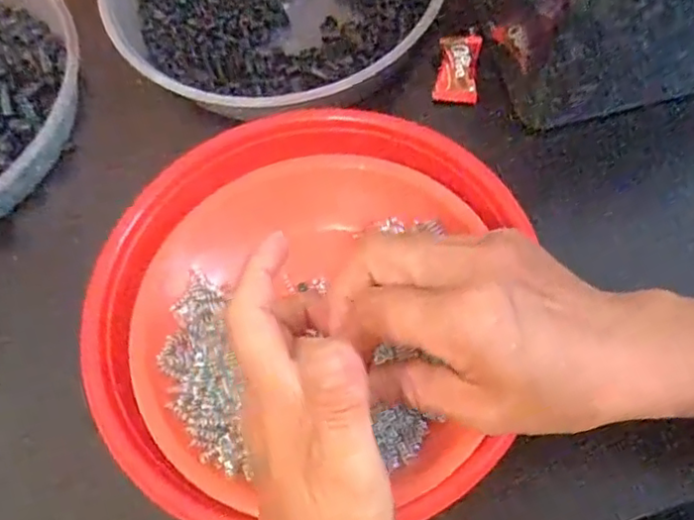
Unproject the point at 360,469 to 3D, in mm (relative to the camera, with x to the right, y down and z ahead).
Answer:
(4, 66, 193)

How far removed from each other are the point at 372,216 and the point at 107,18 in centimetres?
21.6

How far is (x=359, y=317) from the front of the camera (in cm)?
22.9

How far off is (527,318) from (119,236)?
0.248 metres

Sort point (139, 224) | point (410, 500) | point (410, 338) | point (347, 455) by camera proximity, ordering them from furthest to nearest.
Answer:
1. point (139, 224)
2. point (410, 500)
3. point (410, 338)
4. point (347, 455)

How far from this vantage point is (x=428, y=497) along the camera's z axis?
11.18 inches

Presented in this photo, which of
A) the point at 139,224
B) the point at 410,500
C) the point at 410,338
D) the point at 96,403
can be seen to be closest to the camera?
the point at 410,338

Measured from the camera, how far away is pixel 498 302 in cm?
20.5

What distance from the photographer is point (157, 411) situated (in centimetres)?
31.4

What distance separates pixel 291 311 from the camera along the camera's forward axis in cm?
25.9

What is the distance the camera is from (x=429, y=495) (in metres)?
0.284

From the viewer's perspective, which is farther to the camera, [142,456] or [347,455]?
[142,456]

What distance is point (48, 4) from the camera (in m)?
0.441

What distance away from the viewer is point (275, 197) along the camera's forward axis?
1.209ft

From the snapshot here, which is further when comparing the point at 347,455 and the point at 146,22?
the point at 146,22

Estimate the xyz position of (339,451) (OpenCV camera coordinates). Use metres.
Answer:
(-0.002, 0.059, 0.190)

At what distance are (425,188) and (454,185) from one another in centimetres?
1.9

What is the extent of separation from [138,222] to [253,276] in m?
0.156

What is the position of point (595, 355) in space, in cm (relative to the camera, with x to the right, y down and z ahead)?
(8.8, 3.4, 21.4)

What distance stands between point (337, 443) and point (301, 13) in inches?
13.78

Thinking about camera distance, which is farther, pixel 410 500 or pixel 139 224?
pixel 139 224

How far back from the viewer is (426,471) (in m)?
0.291

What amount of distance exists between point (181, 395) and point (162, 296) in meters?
0.058
